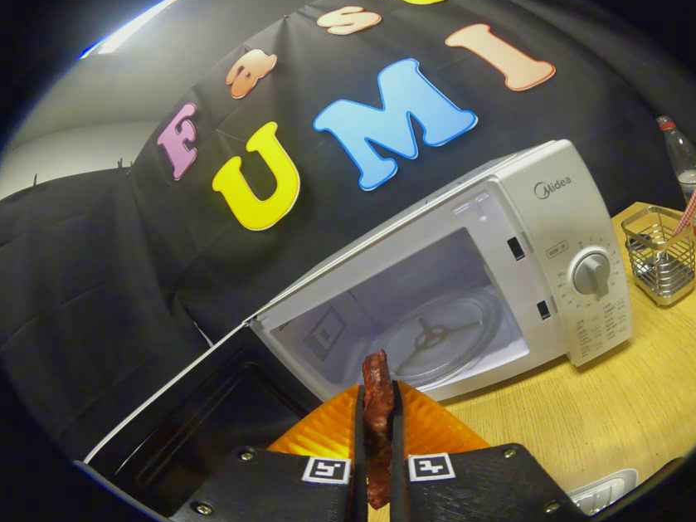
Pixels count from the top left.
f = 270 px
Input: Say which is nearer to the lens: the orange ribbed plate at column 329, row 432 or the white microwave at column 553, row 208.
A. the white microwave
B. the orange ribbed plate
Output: B. the orange ribbed plate
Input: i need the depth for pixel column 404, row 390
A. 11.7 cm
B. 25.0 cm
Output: A. 11.7 cm
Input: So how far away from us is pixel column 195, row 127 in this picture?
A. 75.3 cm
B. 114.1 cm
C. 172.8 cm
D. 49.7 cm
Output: A. 75.3 cm
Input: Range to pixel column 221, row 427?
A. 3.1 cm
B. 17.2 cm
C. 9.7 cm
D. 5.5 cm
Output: B. 17.2 cm
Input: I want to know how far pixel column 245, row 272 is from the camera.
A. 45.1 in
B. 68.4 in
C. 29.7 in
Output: C. 29.7 in
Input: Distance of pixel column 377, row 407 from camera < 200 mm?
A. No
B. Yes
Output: B. Yes
